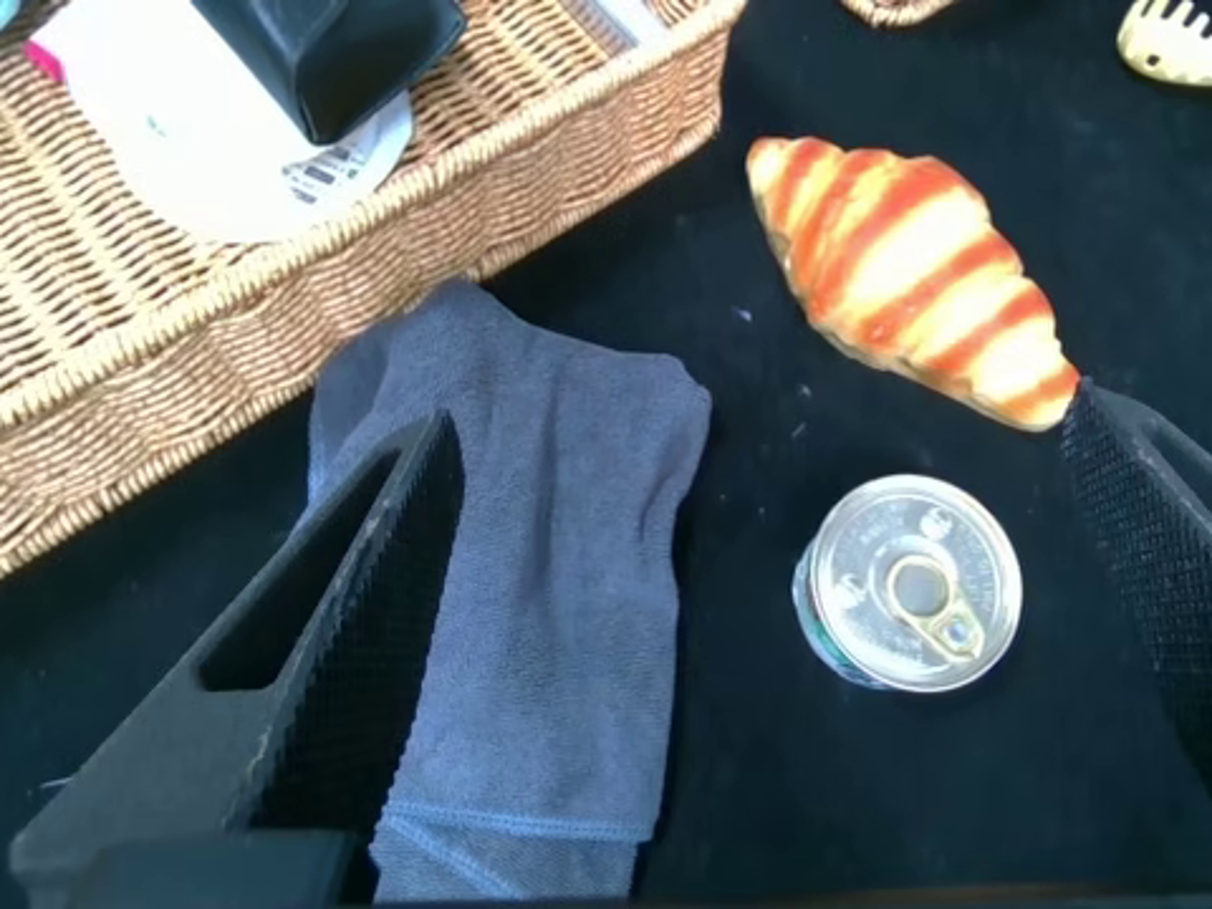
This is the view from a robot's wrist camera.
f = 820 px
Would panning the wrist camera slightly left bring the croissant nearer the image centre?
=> no
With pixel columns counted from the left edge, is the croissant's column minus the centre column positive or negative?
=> positive
